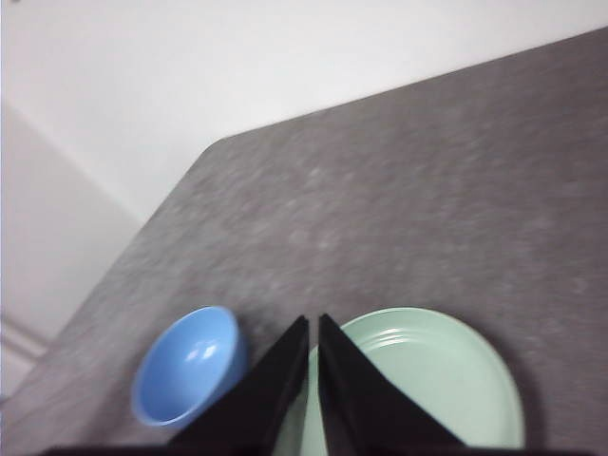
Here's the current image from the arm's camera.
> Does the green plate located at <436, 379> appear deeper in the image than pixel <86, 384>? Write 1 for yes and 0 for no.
0
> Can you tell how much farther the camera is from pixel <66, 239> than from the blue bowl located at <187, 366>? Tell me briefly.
66.0 centimeters farther.
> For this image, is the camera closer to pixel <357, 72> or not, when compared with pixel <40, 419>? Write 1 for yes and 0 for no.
0
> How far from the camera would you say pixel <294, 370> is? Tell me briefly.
Close to 9.0 centimeters.
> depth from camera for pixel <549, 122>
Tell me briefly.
Roughly 49.8 centimeters from the viewpoint.
